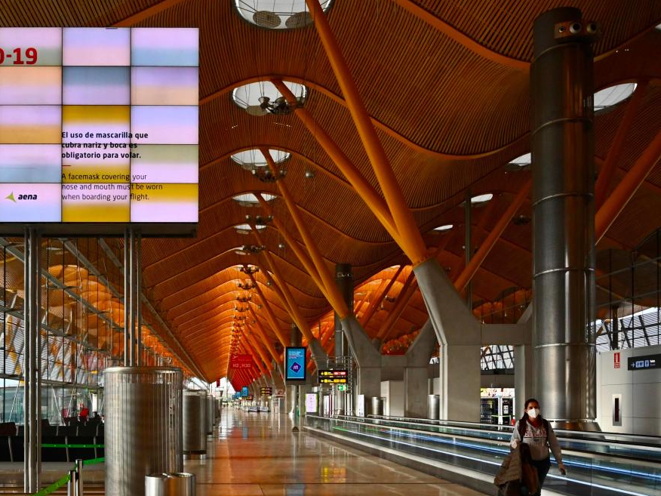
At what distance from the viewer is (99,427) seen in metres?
23.8

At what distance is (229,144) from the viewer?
36.5 metres

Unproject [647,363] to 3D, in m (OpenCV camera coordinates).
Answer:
(8.19, 2.99, 23.64)

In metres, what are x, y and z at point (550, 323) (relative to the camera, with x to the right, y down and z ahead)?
(4.44, 1.52, 18.31)

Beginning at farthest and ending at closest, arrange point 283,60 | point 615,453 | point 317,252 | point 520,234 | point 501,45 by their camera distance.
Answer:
point 520,234 → point 317,252 → point 283,60 → point 501,45 → point 615,453

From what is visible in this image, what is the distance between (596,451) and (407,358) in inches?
1216

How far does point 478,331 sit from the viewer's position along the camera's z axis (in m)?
24.1

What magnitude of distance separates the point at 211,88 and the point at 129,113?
17216mm

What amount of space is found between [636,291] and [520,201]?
12.2 meters

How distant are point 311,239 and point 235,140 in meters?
5.64

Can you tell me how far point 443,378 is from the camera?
79.4 ft

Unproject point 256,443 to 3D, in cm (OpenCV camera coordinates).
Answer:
(-259, 679, 3099)

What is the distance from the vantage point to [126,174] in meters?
11.2

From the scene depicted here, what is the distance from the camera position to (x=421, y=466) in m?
19.5

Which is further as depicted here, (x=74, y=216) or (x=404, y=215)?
(x=404, y=215)

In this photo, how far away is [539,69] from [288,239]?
26457 millimetres

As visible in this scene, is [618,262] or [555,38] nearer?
[555,38]

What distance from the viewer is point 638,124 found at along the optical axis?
3465 centimetres

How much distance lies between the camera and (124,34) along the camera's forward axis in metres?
11.7

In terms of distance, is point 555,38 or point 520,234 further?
point 520,234

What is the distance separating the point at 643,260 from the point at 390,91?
20743mm

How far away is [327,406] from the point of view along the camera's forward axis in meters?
48.8

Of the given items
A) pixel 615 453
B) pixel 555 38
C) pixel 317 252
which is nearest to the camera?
pixel 615 453
